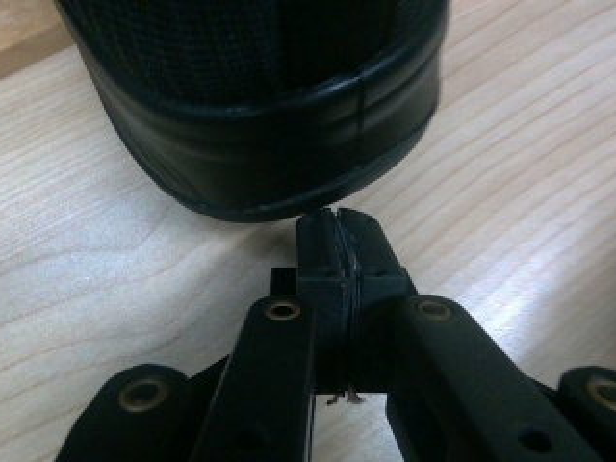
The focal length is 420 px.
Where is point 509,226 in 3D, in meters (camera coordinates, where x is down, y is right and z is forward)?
(-0.001, 0.059, 0.125)

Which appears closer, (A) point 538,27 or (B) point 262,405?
(B) point 262,405

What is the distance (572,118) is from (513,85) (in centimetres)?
2.1

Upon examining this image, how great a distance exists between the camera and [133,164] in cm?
12.6

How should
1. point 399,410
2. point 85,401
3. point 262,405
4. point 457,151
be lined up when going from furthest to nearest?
point 457,151, point 85,401, point 399,410, point 262,405

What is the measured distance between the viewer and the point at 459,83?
13.6 cm

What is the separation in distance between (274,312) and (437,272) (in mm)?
63

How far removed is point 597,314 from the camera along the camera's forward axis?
4.71 inches

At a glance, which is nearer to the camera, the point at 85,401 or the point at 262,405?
the point at 262,405

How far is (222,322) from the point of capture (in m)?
0.115

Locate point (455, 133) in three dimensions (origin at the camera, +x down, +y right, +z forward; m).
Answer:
(-0.030, 0.046, 0.132)

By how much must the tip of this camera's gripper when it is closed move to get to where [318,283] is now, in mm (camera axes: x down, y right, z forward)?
(2, -4, -35)

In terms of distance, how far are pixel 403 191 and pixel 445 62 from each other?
48 mm

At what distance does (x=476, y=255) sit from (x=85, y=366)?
0.114 meters

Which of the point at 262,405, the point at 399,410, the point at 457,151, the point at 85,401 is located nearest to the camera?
the point at 262,405

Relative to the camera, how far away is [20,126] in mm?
128

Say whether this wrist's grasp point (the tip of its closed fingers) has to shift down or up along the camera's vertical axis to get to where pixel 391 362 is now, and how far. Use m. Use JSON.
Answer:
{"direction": "down", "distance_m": 0.018}

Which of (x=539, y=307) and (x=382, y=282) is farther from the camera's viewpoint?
(x=539, y=307)

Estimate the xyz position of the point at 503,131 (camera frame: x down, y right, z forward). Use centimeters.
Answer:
(-3.1, 6.1, 13.3)

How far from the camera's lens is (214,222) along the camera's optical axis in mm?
122

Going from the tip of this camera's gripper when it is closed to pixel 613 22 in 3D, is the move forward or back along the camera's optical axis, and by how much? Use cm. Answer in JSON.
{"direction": "forward", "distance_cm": 3.1}

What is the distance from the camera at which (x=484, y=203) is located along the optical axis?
126mm

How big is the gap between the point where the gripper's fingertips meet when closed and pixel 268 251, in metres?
0.019

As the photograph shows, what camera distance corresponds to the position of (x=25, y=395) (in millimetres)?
109

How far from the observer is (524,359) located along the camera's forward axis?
11.6 centimetres

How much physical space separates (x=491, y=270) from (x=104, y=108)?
125mm

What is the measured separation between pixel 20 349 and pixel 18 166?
0.180 feet
